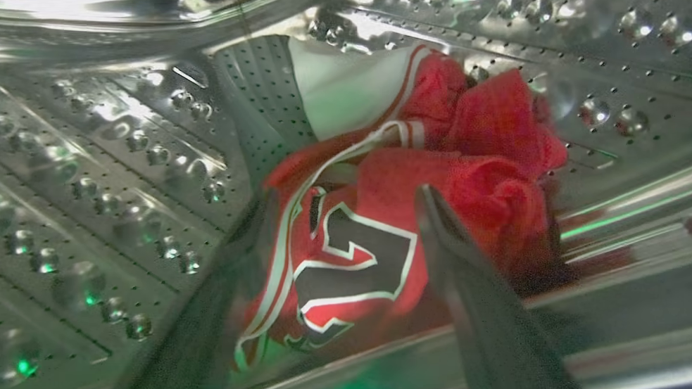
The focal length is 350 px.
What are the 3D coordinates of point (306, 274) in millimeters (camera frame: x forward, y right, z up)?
(155, -17, -35)

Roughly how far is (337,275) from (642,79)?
0.602ft

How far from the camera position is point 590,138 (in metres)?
0.18

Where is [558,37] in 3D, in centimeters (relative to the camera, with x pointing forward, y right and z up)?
(19.8, 12.8, 9.4)

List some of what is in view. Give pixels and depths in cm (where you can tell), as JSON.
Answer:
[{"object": "drum", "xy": [83, 142]}, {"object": "striped red garment", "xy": [357, 262], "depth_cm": 14.9}]

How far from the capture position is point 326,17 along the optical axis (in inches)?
11.50

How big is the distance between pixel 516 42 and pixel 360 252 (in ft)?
0.57

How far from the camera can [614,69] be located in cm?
17.8

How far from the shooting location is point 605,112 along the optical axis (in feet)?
0.59

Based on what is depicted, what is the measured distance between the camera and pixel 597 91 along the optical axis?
0.18m

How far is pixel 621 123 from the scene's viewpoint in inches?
6.89

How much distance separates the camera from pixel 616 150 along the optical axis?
17.5cm

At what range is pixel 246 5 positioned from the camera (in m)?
0.29
